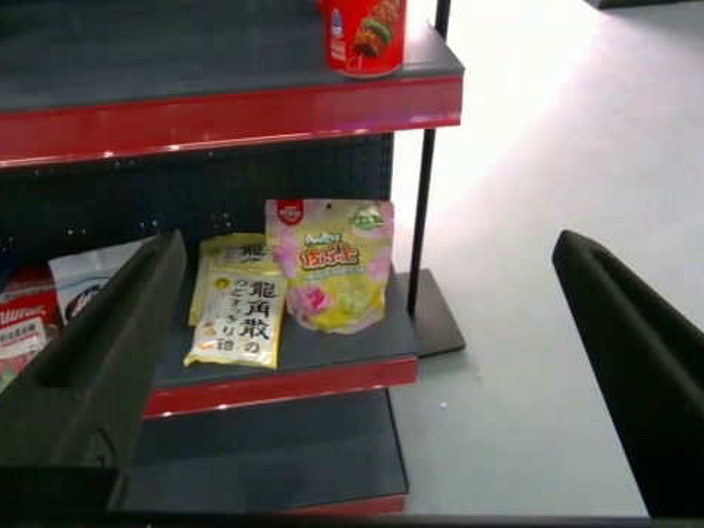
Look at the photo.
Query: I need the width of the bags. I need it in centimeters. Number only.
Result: 15.1
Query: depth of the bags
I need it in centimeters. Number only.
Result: 65.7
